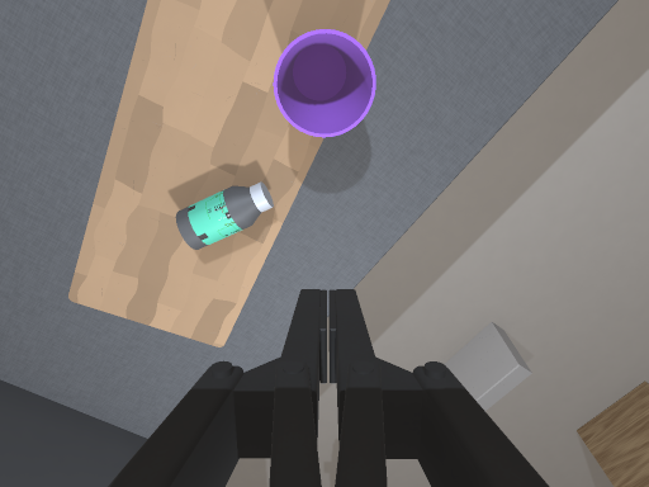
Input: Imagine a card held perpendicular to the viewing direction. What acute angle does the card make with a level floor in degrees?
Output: 28°.
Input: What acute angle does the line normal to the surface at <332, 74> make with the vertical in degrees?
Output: 0°.
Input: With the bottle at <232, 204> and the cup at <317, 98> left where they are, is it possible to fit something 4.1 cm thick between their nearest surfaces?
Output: Yes.
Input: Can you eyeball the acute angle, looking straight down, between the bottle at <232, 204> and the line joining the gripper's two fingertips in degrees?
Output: 24°.
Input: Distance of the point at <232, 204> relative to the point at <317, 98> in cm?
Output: 14.0 cm.
